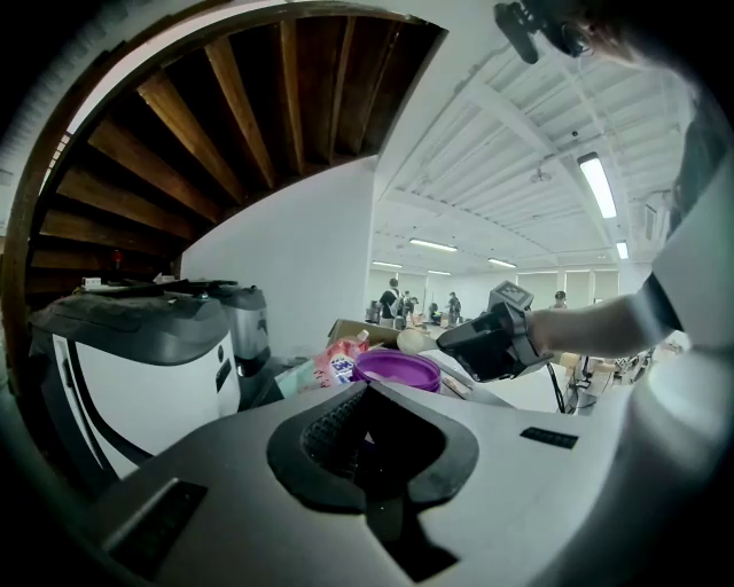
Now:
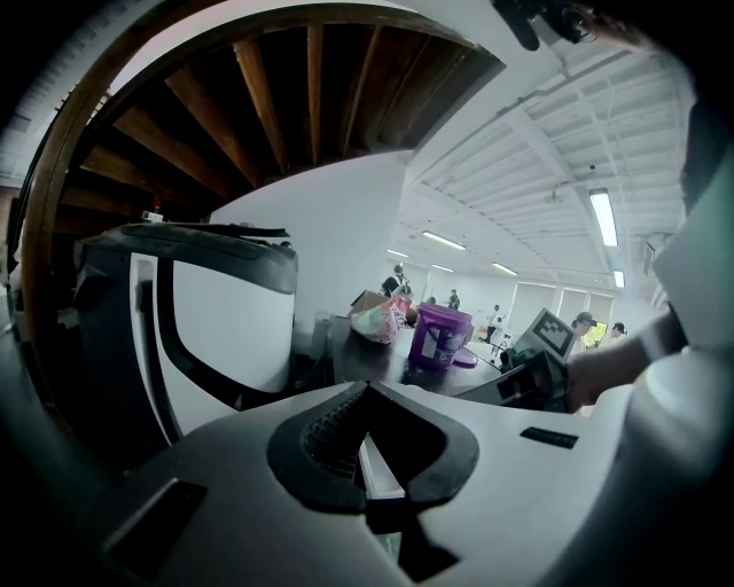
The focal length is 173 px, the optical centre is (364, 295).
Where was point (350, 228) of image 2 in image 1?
[320, 251]
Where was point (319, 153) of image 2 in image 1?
[274, 176]
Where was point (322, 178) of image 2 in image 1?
[283, 202]
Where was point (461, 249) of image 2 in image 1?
[453, 250]
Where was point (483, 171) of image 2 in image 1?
[458, 163]
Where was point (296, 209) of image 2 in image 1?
[260, 239]
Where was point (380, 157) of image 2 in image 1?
[342, 169]
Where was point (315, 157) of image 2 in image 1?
[271, 182]
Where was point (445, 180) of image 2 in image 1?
[420, 181]
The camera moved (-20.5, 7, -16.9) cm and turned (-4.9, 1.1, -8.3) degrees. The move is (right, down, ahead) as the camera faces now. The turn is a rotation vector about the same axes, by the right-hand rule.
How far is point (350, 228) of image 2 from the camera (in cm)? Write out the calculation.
Match in image 1: (320, 251)
Lens distortion: small
With the camera's turn undone = (320, 251) rotated by (4.9, -1.1, 8.3) degrees = (323, 228)
Parallax in x = 323 − 350 = -27 px
Pixels from centre = 323 − 364 = -41 px
Depth = (focal length × move right − pixels from centre × move ahead) / parallax = (173 × (-20.5) − (-41) × (-16.9)) / (-27) = (-3546.5 − 692.9) / (-27) = -4239.4 / (-27) = 157.0 cm
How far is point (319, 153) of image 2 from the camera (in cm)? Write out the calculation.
Match in image 1: (274, 176)
Lens distortion: too large to triangulate
Depth ≈ 124.1 cm
